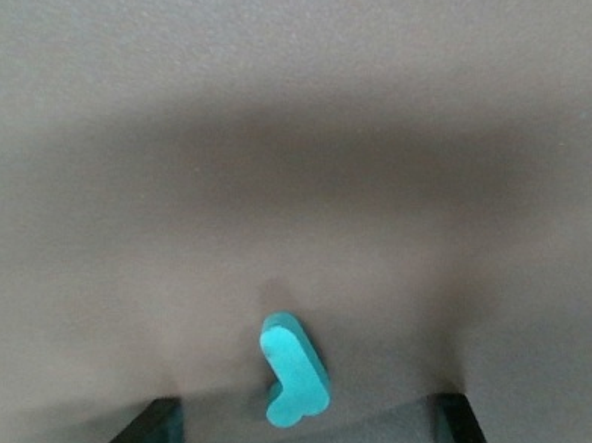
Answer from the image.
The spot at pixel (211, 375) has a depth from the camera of 14.8 centimetres.
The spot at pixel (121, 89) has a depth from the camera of 12.7 centimetres.
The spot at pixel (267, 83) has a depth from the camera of 12.6 centimetres.
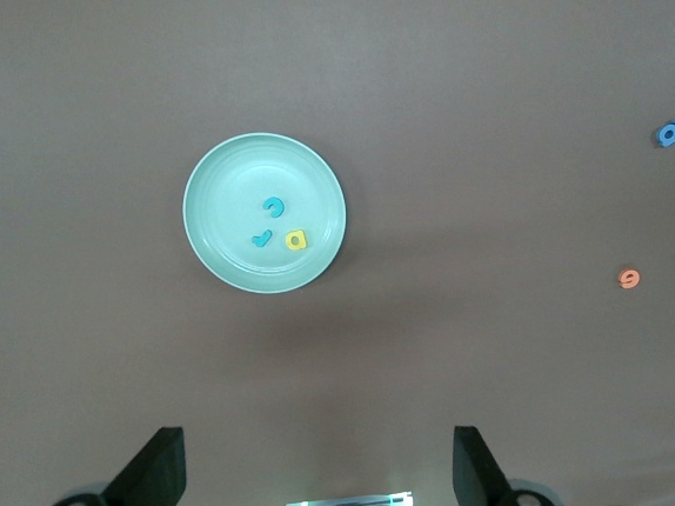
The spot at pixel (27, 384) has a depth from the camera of 64.2 centimetres.
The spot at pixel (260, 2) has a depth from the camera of 52.8 centimetres.
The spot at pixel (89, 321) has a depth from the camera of 62.0 centimetres.
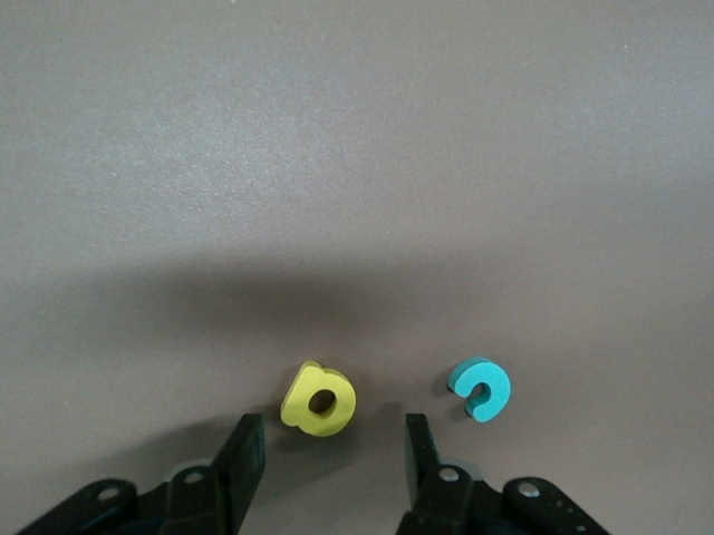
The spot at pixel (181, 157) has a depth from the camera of 14.8 centimetres.
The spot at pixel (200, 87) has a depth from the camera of 14.7 centimetres.
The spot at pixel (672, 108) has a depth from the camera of 19.1 centimetres.
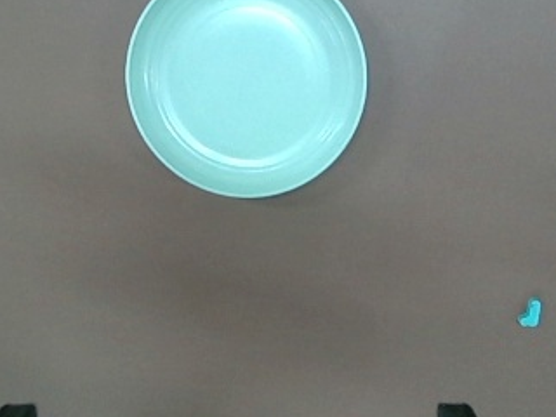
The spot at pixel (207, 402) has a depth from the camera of 65.3 centimetres.
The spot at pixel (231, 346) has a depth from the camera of 63.7 centimetres.
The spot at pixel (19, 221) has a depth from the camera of 61.3 centimetres.
